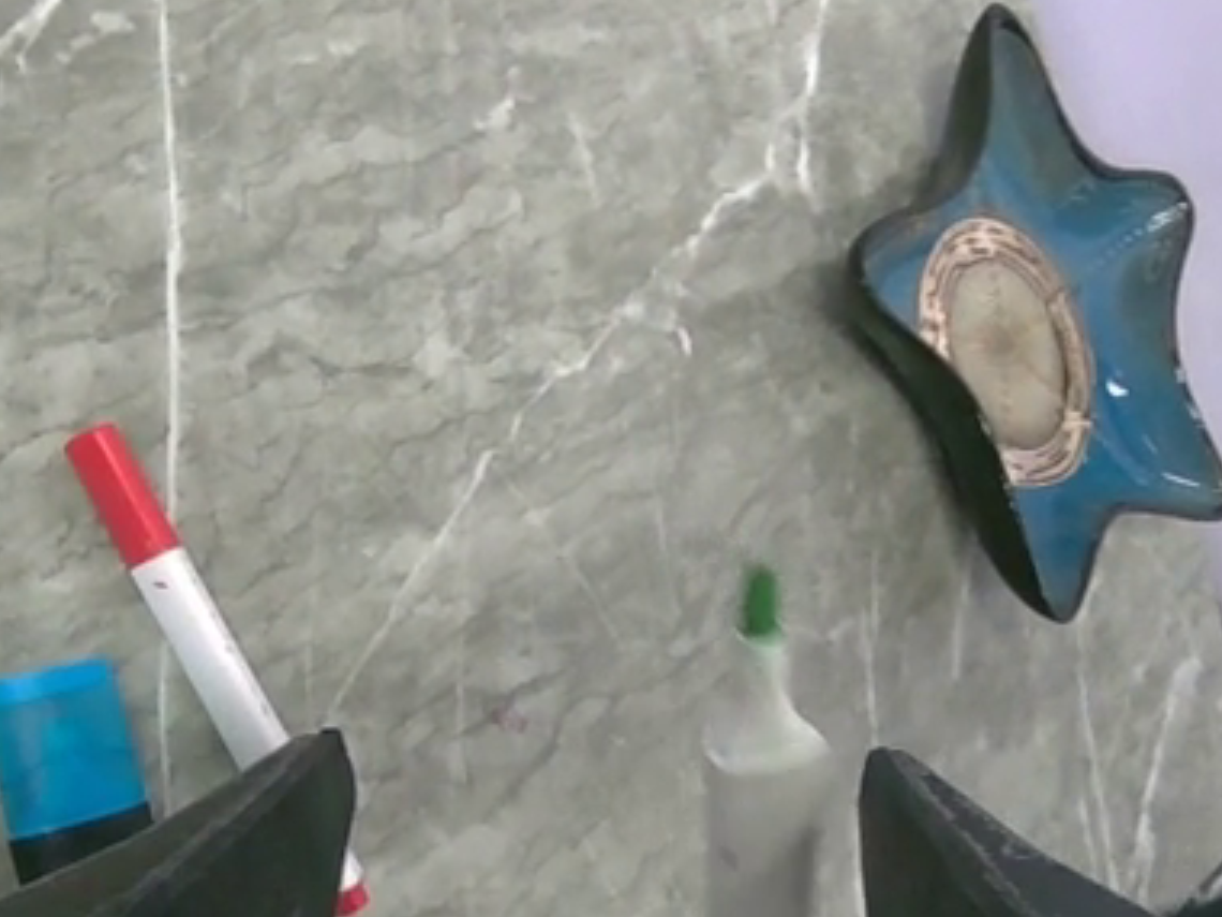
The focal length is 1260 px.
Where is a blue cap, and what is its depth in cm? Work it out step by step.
Pixel: (62, 757)
Opposite edges: (41, 671), (80, 824)
Apparent size = √((80 - 41)² + (824 - 671)²) = 158 px
True size ≈ 3.2 cm
Depth = focal length × true size / apparent size = 1260 × 3.2 / 158 = 25.5 cm
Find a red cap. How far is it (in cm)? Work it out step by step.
Pixel: (120, 487)
Opposite edges: (90, 432), (153, 558)
Apparent size = √((153 - 90)² + (558 - 432)²) = 141 px
True size ≈ 3.0 cm
Depth = focal length × true size / apparent size = 1260 × 3.0 / 141 = 26.8 cm
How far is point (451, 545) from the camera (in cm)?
32.9
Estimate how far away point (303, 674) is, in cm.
30.0
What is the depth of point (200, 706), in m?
0.28
